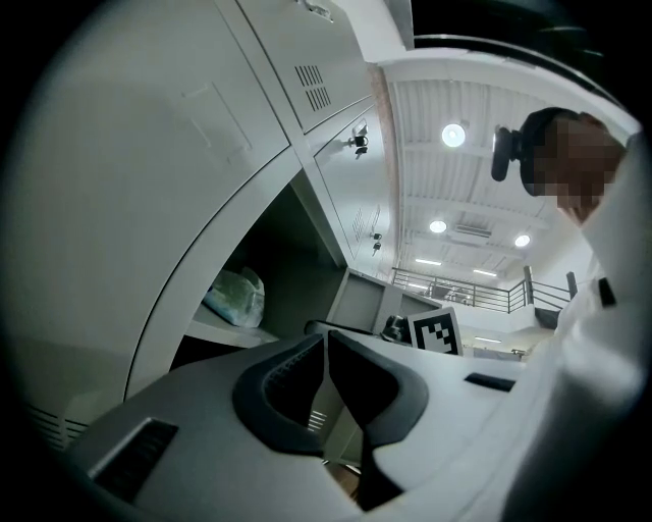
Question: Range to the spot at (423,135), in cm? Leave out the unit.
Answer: 246.5

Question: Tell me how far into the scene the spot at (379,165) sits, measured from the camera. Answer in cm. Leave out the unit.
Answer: 46.1

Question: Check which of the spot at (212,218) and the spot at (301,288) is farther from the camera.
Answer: spot at (301,288)

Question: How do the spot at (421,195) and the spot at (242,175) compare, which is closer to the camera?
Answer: spot at (242,175)

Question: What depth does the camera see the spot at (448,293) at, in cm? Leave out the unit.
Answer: 426.0

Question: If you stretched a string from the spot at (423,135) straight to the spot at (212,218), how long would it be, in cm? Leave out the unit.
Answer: 418.2

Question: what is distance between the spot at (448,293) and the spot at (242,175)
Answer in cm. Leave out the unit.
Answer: 592.7

